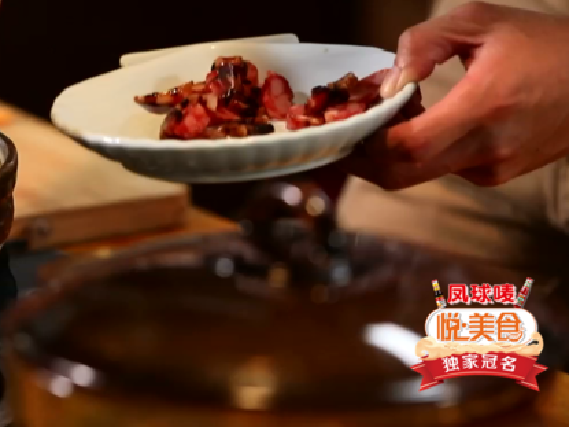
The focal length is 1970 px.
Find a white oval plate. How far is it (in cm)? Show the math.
Position in the image: (221, 158)
Edges: (56, 125), (413, 92)
Apparent size = sqrt((413 - 56)^2 + (125 - 92)^2) = 359 px
True size: about 21.3 cm
Distance from the camera = focal length * true size / apparent size = 1970 * 21.3 / 359 = 116.9 cm
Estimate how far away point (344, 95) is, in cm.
118.9
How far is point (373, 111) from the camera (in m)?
1.148
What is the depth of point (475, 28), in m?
1.228
